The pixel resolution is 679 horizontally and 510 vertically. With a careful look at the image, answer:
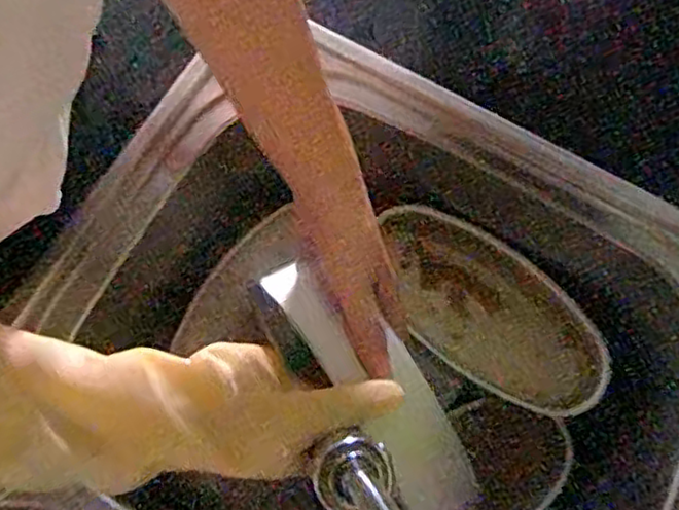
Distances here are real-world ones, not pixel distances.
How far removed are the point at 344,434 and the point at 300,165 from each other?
16.8cm

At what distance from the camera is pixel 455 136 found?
0.536 m

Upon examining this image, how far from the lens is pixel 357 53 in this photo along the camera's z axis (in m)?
0.521

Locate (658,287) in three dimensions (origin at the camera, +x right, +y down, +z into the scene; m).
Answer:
(0.225, 0.023, 0.498)

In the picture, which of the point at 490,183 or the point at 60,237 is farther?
the point at 490,183

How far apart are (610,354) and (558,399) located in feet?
0.183

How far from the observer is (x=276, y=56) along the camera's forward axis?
42.5 centimetres

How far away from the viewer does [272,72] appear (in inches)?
16.91

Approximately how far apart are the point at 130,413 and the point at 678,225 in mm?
391

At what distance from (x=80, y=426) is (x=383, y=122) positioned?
321mm

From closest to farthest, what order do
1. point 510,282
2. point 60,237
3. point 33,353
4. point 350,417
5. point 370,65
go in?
1. point 33,353
2. point 350,417
3. point 60,237
4. point 370,65
5. point 510,282

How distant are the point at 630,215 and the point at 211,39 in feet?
1.029

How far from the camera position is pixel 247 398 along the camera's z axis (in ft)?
1.336

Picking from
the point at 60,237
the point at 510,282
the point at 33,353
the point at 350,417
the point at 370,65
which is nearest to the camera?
the point at 33,353

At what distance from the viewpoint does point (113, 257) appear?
483mm

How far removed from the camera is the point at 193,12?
0.417m

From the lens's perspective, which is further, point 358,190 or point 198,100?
point 198,100

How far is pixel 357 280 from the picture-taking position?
451 mm

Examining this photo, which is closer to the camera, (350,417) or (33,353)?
(33,353)

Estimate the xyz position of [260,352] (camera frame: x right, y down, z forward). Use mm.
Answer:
(-49, 61, 443)

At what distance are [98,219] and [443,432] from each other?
0.893ft

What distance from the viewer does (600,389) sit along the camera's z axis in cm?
56.1

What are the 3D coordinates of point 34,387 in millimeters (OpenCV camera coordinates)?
(-149, 65, 345)
